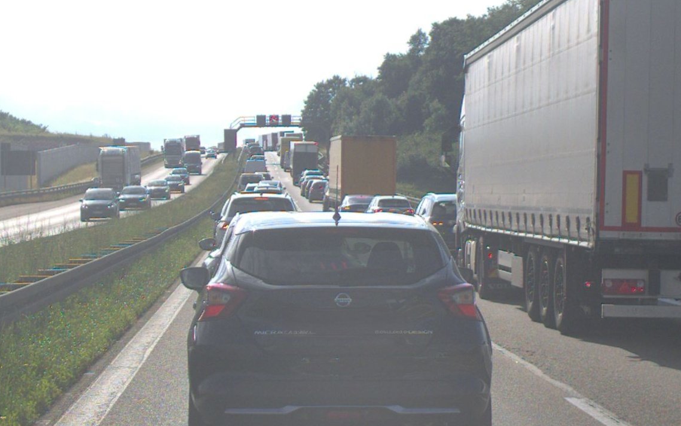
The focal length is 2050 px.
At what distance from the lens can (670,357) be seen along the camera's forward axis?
20323 mm

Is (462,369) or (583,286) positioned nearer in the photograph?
(462,369)

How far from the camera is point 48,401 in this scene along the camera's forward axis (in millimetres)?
14767

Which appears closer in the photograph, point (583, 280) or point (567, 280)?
point (583, 280)

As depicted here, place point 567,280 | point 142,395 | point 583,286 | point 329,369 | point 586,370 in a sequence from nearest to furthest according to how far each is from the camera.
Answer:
point 329,369, point 142,395, point 586,370, point 583,286, point 567,280

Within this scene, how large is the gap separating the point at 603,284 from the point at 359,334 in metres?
10.1

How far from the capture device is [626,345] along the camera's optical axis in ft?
72.1

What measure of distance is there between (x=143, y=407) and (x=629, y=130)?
7.71m

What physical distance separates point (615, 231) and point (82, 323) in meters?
5.38

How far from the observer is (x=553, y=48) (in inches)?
1016

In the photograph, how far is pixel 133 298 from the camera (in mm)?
25490

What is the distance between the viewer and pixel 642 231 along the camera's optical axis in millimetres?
20810

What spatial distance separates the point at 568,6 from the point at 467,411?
1384 centimetres

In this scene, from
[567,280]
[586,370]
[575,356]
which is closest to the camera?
[586,370]

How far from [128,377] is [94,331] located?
2.08 meters

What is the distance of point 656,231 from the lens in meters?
20.8

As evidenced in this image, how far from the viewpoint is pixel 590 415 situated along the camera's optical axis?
14.8 metres

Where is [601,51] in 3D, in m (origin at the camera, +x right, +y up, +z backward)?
(2.71, 1.67, -21.45)

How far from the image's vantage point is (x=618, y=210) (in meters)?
20.9

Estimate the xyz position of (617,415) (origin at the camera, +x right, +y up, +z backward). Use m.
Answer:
(2.00, -1.45, -14.83)

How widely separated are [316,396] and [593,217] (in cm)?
1070

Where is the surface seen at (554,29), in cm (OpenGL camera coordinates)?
(269, 229, -2590)

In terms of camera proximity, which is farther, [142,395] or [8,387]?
[142,395]
